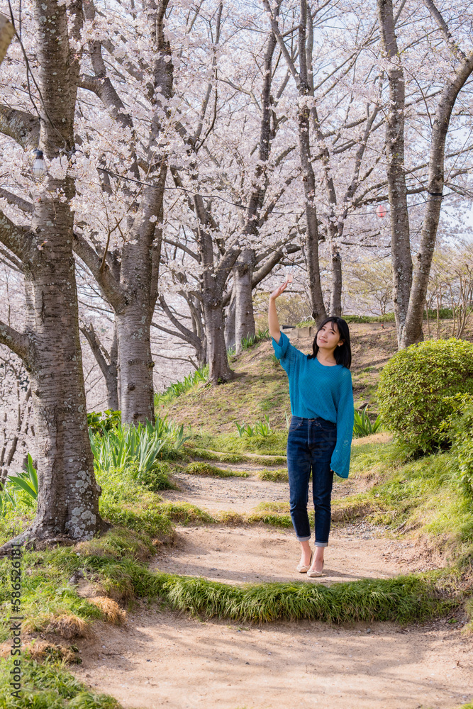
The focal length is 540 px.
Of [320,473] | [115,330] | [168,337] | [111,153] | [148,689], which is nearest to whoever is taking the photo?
[148,689]

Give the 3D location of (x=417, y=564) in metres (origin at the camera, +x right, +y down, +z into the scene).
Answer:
(1.32, 1.53, 3.95)

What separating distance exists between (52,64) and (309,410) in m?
2.80

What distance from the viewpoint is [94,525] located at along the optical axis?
12.3ft

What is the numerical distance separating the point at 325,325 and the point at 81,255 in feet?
13.3

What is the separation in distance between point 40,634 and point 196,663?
761 mm

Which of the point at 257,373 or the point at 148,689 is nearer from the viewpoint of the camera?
the point at 148,689

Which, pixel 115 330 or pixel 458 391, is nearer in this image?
pixel 458 391

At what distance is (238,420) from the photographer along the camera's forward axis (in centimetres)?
1014

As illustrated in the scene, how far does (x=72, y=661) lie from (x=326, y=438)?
1957 millimetres

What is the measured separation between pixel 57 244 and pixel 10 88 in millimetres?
4201

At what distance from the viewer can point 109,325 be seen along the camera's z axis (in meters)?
17.3

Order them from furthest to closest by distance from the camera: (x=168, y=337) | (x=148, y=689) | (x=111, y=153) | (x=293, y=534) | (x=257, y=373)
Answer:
(x=168, y=337) → (x=257, y=373) → (x=111, y=153) → (x=293, y=534) → (x=148, y=689)

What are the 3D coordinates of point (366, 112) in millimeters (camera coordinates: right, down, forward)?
(3001, -5600, 12531)

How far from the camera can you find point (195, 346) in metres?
16.8

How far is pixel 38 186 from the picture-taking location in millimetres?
3570

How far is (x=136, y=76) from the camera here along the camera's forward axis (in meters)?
8.88

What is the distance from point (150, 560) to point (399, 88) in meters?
6.63

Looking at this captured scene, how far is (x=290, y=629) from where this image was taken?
124 inches

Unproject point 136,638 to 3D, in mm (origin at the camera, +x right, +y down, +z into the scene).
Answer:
(-536, 1523, 2906)

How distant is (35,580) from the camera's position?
10.1 ft

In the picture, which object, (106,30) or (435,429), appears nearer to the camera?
(435,429)

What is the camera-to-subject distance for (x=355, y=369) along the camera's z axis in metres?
10.6
